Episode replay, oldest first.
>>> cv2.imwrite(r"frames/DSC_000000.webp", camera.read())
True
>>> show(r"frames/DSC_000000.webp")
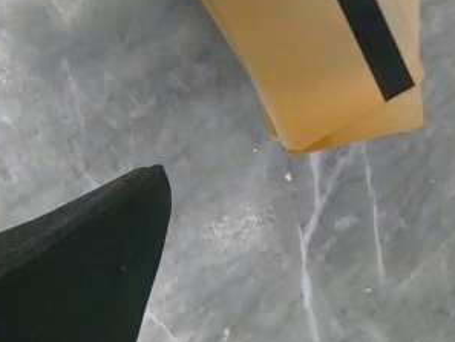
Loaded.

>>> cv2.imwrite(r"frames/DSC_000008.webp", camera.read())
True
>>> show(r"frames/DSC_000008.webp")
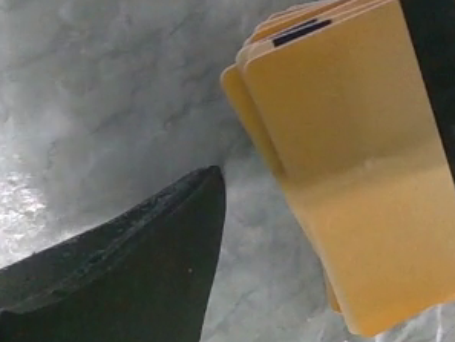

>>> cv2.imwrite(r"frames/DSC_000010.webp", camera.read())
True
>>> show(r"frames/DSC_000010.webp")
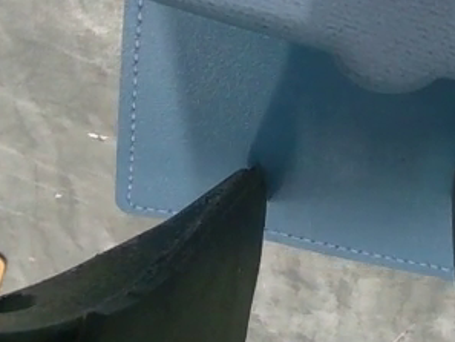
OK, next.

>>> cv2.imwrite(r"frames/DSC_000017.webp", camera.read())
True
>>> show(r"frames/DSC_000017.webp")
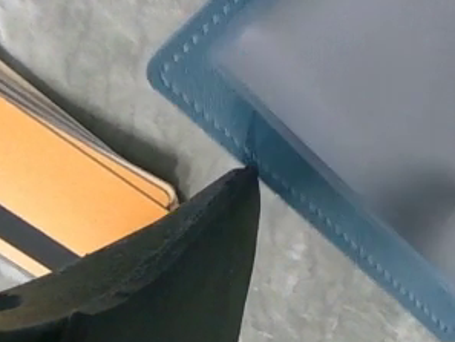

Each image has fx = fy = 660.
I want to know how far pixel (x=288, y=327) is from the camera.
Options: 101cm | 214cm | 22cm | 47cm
22cm
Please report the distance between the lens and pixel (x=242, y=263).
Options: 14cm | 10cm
14cm
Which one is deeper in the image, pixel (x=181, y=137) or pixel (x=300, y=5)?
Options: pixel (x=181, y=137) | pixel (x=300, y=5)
pixel (x=181, y=137)
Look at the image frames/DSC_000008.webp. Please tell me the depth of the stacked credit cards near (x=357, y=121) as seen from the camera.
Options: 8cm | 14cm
14cm
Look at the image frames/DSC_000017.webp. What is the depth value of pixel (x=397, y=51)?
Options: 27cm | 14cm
14cm
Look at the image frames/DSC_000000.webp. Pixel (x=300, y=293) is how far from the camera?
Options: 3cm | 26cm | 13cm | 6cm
26cm
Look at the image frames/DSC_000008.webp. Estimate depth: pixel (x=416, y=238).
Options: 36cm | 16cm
16cm
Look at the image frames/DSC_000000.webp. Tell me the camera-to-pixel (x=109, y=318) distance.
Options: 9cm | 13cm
13cm
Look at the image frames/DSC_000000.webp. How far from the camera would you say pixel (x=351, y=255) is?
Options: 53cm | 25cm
25cm
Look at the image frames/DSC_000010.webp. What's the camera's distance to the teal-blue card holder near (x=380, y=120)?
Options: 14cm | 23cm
14cm
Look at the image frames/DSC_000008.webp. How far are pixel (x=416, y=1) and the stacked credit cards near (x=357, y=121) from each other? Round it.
3cm
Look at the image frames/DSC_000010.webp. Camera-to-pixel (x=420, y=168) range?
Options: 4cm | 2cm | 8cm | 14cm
14cm
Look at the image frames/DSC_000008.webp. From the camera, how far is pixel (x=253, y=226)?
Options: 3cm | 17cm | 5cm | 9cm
17cm
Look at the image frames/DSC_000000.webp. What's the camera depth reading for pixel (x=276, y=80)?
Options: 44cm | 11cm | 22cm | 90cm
22cm
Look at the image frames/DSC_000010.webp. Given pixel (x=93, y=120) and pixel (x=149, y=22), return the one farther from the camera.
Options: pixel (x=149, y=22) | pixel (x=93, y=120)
pixel (x=93, y=120)
